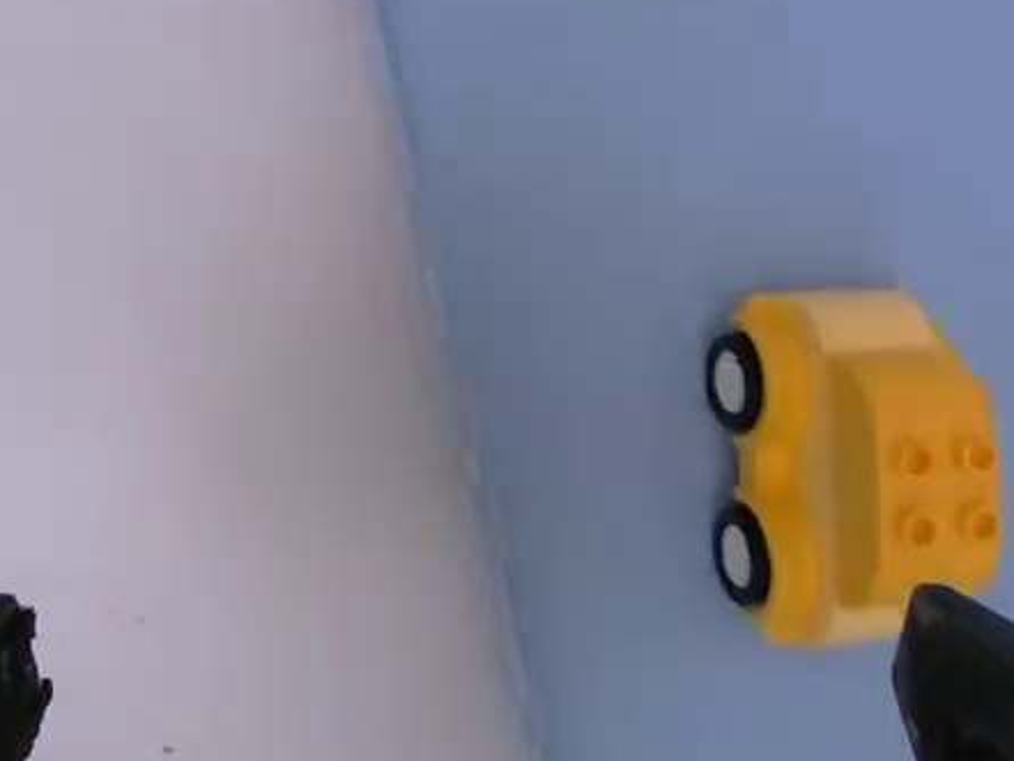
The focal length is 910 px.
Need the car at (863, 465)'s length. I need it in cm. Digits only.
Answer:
8.9
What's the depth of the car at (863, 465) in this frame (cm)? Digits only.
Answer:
21.4
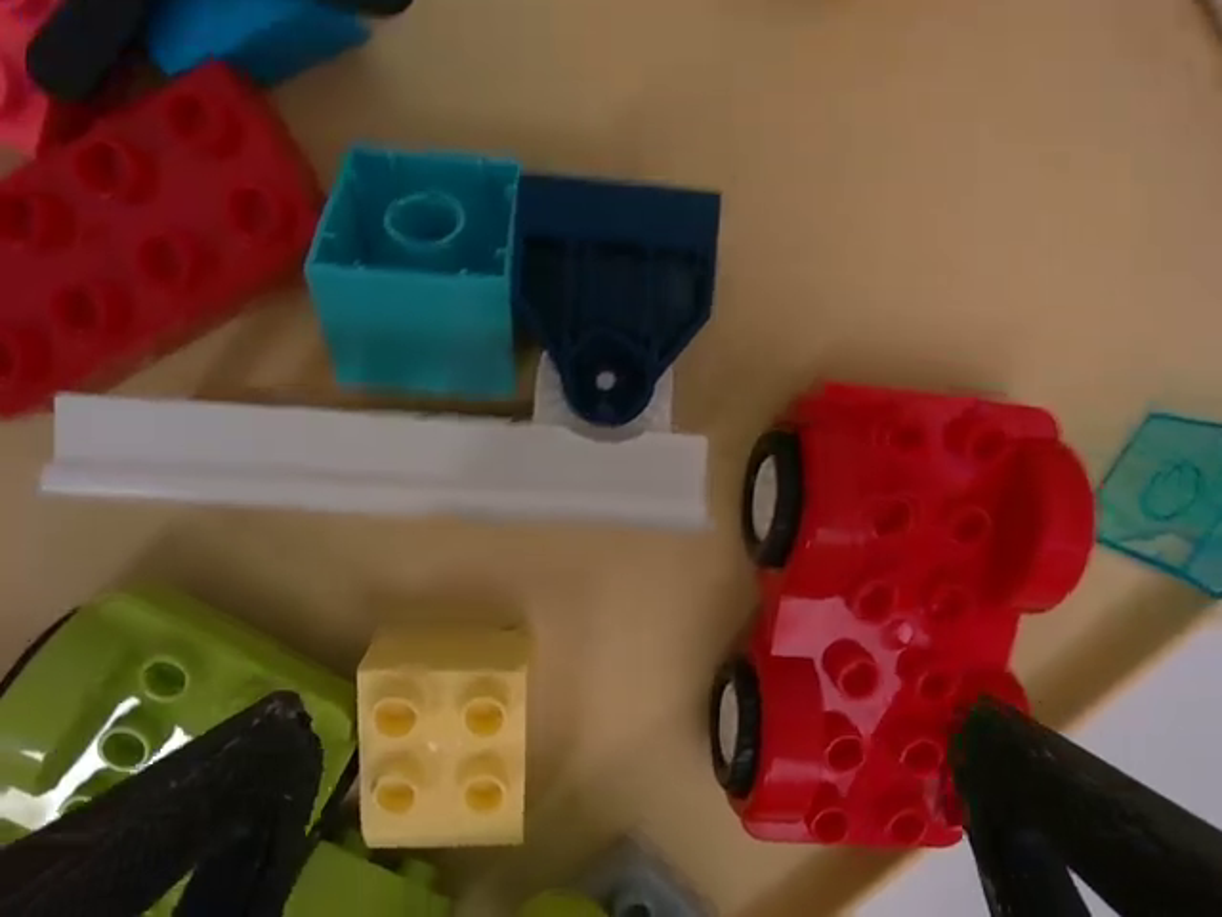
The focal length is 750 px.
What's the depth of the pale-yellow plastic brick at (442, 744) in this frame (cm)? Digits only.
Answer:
14.4
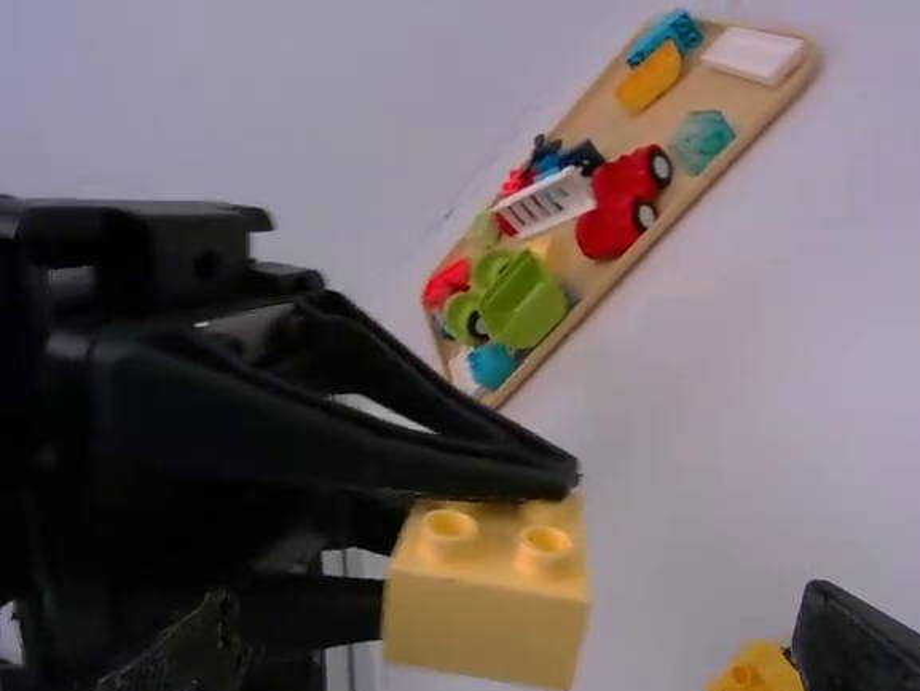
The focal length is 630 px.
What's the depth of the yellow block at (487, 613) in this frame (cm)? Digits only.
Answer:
9.8
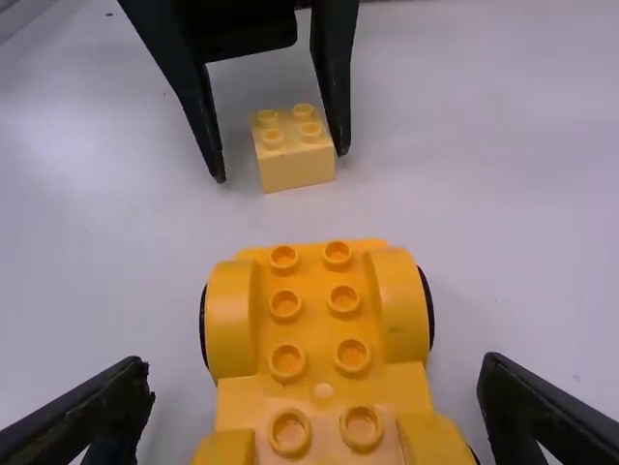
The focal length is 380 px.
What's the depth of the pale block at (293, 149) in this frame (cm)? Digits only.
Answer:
15.5
